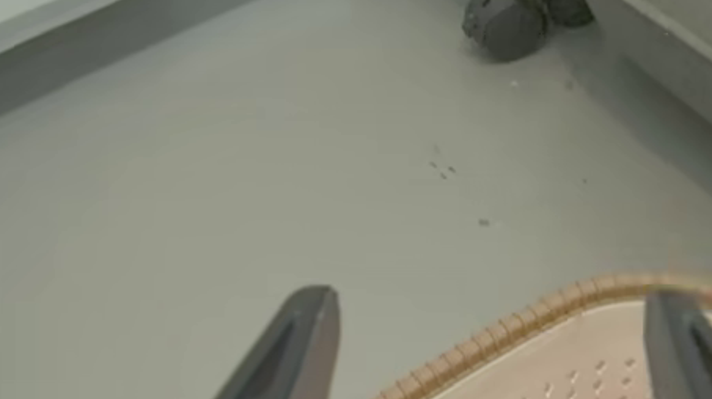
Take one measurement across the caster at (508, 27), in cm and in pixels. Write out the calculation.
True size ≈ 6.3 cm
Edge pixels: (465, 8), (541, 42)
Size in pixels = √((541 − 465)² + (42 − 8)²) = 83 px
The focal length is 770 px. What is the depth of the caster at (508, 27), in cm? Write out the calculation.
Distance from the camera = focal length × true size ÷ size in pixels = 770 × 6.3 ÷ 83 = 58.4 cm
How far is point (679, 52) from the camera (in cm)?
45.0
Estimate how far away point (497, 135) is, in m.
0.547
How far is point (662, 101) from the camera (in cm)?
56.1
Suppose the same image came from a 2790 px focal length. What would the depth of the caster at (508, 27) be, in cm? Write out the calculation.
Distance from the camera = focal length × true size ÷ size in pixels = 2790 × 6.3 ÷ 83 = 211.8 cm
